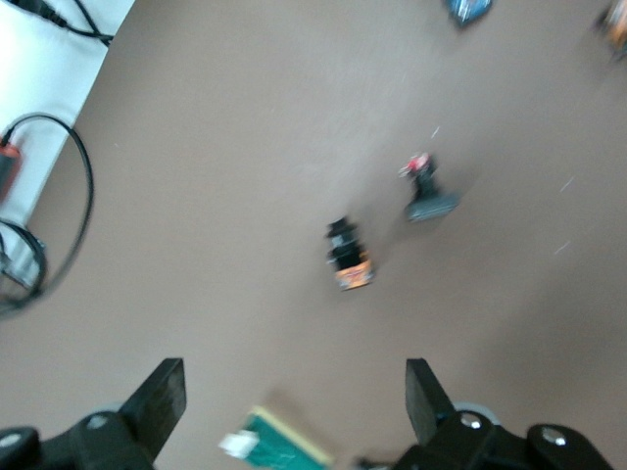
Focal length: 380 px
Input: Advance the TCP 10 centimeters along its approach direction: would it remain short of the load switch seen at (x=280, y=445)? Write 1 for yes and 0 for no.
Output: 1
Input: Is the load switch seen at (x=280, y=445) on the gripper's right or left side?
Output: left
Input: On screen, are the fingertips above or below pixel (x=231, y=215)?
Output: below
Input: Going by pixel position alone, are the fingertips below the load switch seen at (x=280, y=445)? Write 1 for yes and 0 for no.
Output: 0
